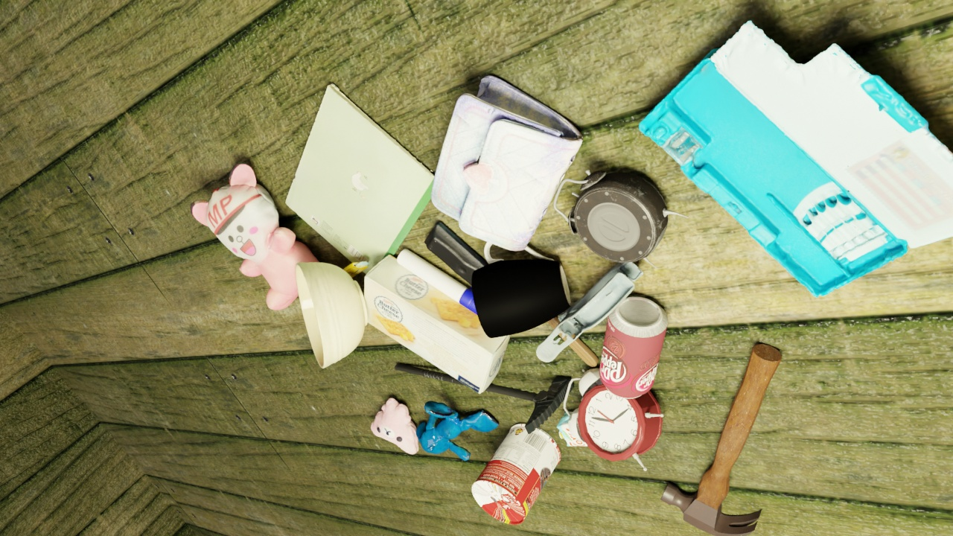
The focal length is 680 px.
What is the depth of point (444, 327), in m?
0.912
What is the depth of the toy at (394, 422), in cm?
117.6
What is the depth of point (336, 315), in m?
0.916
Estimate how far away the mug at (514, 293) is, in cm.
79.4
